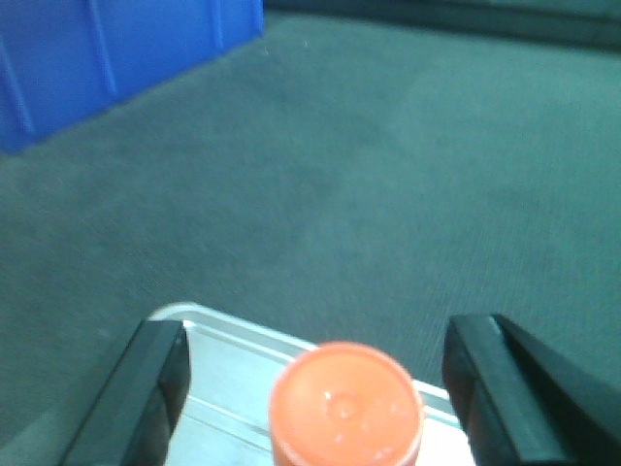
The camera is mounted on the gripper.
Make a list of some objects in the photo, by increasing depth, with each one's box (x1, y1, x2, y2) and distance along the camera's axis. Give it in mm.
- orange bottle cap: [270, 343, 424, 466]; 136 mm
- white plastic tray: [150, 303, 474, 466]; 240 mm
- blue plastic bin: [0, 0, 263, 152]; 428 mm

